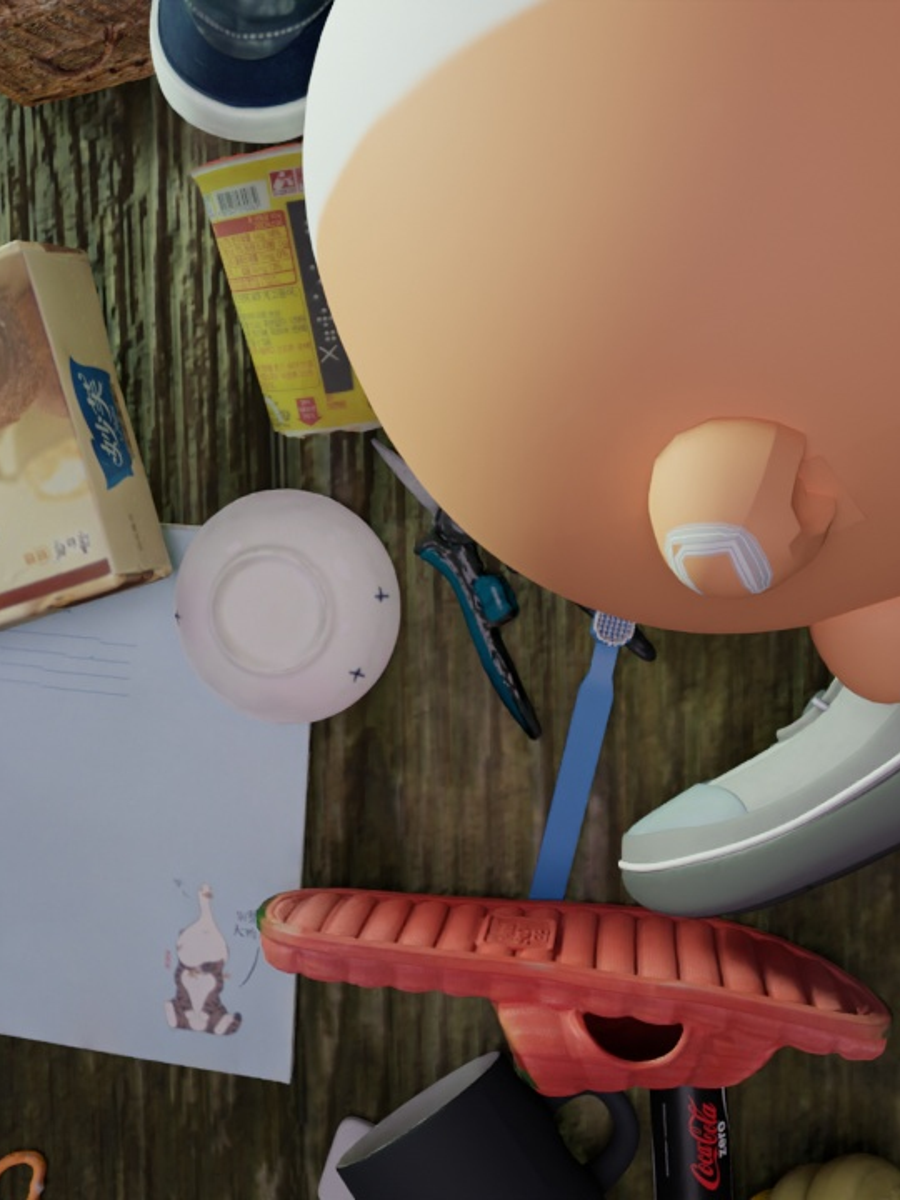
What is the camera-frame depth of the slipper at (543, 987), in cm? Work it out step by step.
Edge pixels: (274, 967), (884, 1003)
Actual size across the view ≈ 24.5 cm
Size in pixels = √((884 - 274)² + (1003 - 967)²) = 611 px
Focal length ≈ 1530 px
Depth = focal length · actual size / size in pixels = 1530 · 24.5 / 611 = 61.4 cm
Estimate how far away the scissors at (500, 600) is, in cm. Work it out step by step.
Edge pixels: (370, 433), (655, 657)
Actual size across the view ≈ 15.3 cm
Size in pixels = √((655 - 370)² + (657 - 433)²) = 362 px
Depth = focal length · actual size / size in pixels = 1530 · 15.3 / 362 = 64.7 cm
